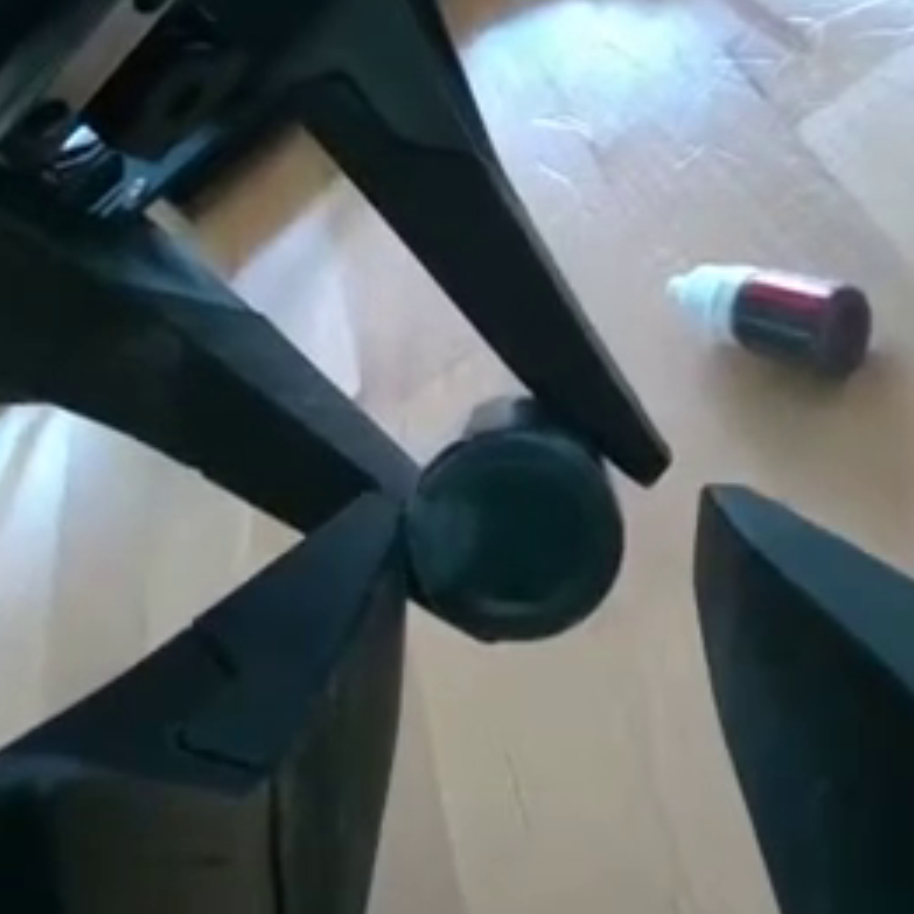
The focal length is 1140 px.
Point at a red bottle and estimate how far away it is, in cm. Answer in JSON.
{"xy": [775, 316], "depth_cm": 23.6}
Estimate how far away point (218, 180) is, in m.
0.52
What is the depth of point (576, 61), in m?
0.38
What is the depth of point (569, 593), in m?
0.11
